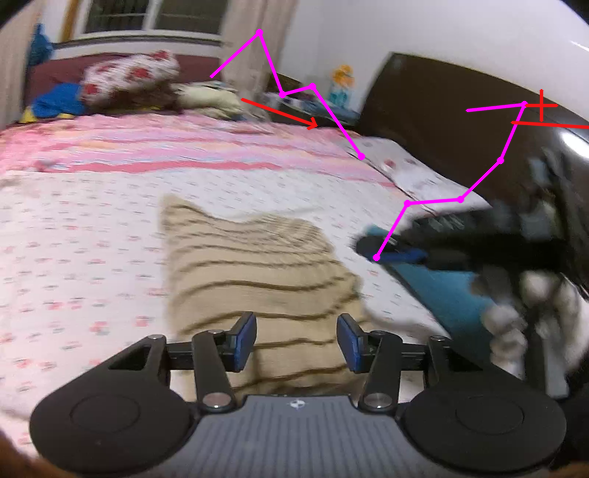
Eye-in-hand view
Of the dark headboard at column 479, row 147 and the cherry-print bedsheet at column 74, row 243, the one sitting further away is the dark headboard.
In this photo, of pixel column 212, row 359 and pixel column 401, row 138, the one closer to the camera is pixel column 212, row 359.
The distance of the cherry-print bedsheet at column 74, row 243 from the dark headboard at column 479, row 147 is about 1314 mm.
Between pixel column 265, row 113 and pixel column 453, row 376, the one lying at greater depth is pixel column 265, row 113.
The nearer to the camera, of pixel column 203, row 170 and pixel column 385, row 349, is pixel column 385, row 349.
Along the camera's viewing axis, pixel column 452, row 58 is 984 mm out.
